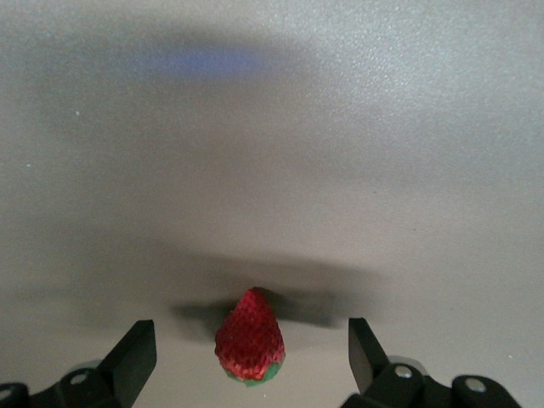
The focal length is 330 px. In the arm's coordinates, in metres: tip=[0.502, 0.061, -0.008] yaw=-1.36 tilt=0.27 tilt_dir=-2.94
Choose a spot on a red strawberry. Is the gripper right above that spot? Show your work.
Red strawberry: pixel (250, 346)
Spot straight below the gripper: (252, 325)
Error right in the picture ≈ 0.000 m
Error up in the picture ≈ 0.011 m (measured parallel to the ground, though from here the point appears below the landing spot)
Picture right, in the arm's axes = (cos(yaw), sin(yaw)) = (cos(-1.36), sin(-1.36)) = (0.209, -0.978)
Picture up, in the arm's axes = (-sin(yaw), cos(yaw)) = (0.978, 0.209)
Move = error right · picture right + error up · picture up = 0.000 · (0.209, -0.978) + 0.011 · (0.978, 0.209) = (0.011, 0.002) m
Target = tip + move = (0.502, 0.061) + (0.011, 0.002) = (0.513, 0.063) m
Length of the move = √(0.011² + 0.002²) = 0.011 m
Lined up (within 0.02 m)? 0.011 < 0.02, so yes
